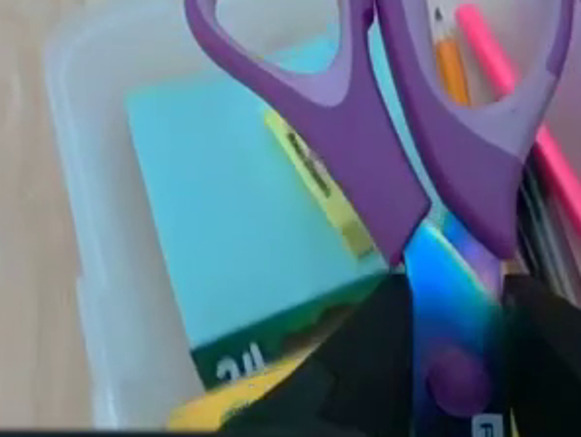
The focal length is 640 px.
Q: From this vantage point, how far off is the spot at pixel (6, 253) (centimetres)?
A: 18.7 centimetres
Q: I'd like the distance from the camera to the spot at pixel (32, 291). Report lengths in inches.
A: 7.2 inches
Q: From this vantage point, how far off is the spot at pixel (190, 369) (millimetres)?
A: 165 millimetres
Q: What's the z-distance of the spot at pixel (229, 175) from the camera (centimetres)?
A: 16.4 centimetres
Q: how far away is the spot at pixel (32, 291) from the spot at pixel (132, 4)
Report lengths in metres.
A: 0.098 metres
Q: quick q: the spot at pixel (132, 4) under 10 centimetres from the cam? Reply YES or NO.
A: NO
